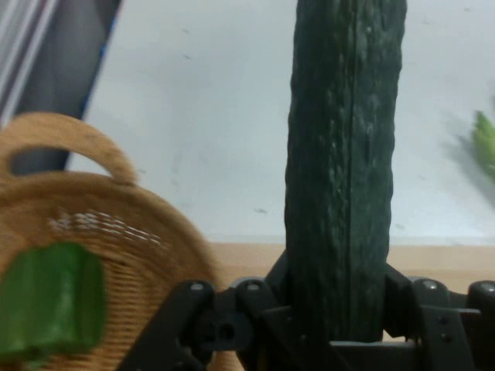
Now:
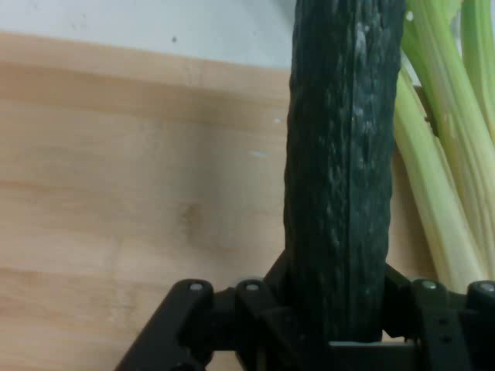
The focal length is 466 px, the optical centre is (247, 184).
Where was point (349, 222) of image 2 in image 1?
moved
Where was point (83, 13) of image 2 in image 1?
hidden
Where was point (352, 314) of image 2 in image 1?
moved
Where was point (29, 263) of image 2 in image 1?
out of view
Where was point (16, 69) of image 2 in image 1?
hidden
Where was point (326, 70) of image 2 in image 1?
moved
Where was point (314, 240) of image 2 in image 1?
moved
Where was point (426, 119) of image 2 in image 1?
out of view
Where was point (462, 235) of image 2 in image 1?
out of view
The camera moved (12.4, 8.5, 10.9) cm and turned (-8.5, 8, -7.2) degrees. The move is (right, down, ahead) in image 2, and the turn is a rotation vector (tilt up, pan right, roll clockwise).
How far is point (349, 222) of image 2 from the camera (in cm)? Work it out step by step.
In image 1: it moved, so can't triangulate
Estimated depth ≈ 13.0 cm
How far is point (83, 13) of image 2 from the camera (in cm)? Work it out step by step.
In image 1: hidden, so can't triangulate
Estimated depth ≈ 30.4 cm
